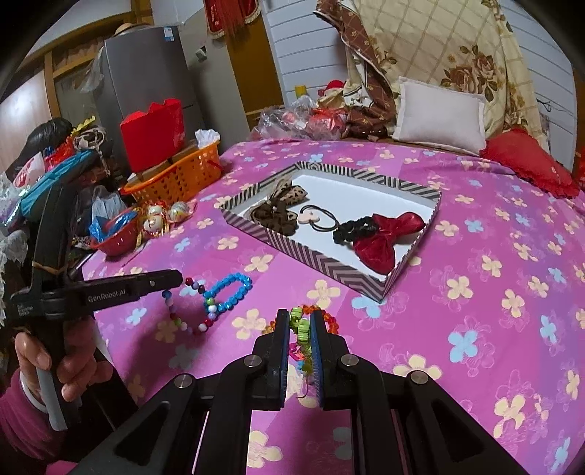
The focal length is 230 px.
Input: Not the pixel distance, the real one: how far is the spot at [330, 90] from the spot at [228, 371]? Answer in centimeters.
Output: 125.5 cm
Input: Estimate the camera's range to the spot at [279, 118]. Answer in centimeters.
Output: 92.3 cm
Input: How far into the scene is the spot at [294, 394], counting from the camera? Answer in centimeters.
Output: 17.7 cm
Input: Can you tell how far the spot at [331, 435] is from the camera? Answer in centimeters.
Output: 14.2 cm
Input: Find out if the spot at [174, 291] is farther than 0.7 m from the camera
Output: no
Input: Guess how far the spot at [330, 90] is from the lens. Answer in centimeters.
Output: 90.9 cm
